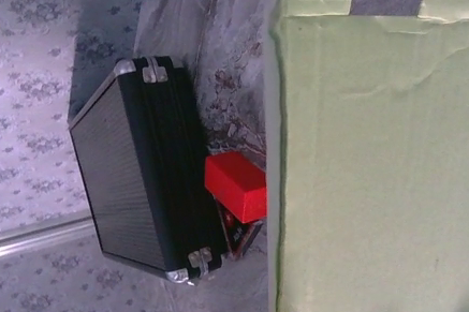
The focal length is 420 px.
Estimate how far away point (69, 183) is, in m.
0.731
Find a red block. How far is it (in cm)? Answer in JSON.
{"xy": [237, 182], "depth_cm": 31.4}
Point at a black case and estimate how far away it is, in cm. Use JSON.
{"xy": [136, 133], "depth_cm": 36.7}
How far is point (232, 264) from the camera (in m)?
0.420
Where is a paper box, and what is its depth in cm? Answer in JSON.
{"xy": [440, 115], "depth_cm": 16.2}
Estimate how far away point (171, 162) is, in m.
0.374
